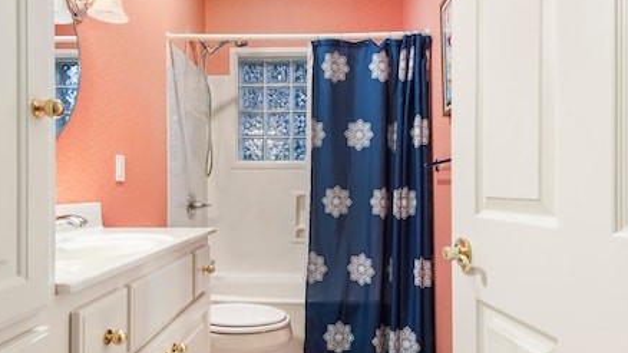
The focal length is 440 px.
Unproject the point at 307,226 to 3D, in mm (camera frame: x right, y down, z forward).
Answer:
(-37, 281, 2494)

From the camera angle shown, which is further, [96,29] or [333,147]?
[333,147]

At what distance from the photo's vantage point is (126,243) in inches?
52.3

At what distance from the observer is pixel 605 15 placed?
0.61m

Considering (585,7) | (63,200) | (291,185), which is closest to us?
(585,7)

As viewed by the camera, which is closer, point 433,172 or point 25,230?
point 25,230

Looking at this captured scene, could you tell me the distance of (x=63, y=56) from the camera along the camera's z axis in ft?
4.86

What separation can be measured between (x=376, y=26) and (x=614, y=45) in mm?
2726

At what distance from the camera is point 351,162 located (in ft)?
8.20

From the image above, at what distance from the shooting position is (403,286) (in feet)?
7.86

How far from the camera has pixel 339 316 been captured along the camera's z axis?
2.46m

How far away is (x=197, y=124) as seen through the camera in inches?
112

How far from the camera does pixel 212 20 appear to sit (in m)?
3.24

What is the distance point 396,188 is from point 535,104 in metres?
1.65

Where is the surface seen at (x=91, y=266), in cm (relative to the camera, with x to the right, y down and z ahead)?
(-43, 17, 84)

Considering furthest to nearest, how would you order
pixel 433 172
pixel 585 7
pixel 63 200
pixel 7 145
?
pixel 433 172, pixel 63 200, pixel 585 7, pixel 7 145

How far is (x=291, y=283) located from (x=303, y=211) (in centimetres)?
53

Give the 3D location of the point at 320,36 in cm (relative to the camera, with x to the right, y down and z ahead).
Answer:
(4, -80, 252)

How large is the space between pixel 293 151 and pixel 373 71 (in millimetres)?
1039

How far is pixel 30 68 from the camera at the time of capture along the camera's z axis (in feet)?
1.91

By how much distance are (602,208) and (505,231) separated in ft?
0.78

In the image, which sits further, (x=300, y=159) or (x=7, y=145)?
(x=300, y=159)

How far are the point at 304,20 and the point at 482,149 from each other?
2.54 metres
